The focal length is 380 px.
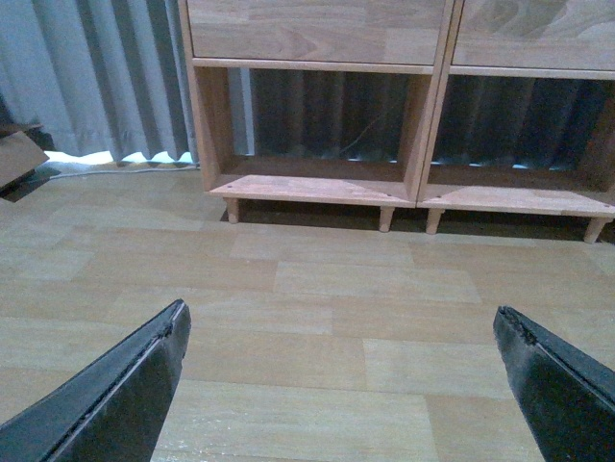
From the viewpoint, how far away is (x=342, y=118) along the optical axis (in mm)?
1236

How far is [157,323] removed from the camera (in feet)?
0.28

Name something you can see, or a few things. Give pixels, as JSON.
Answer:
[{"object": "shelf", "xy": [317, 188]}]

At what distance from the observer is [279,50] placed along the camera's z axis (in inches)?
33.41

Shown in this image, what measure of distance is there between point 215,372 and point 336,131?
839 millimetres

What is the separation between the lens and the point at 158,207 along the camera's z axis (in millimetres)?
1260

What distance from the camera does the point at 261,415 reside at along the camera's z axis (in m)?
0.66

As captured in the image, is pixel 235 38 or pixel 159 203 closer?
pixel 235 38

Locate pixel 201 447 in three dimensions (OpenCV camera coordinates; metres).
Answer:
(-0.169, 0.335, 0.607)

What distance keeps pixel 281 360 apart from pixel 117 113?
1.08m

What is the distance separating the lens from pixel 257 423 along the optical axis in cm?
64.5

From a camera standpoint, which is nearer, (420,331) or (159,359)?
(159,359)

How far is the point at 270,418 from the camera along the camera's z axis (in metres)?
0.65

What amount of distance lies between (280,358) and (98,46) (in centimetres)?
114.6

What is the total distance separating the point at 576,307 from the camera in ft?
2.98

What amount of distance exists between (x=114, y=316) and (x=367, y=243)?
2.202ft

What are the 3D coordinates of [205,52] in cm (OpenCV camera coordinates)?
(-23.1, -41.6, 86.3)

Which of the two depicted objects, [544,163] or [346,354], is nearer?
[346,354]
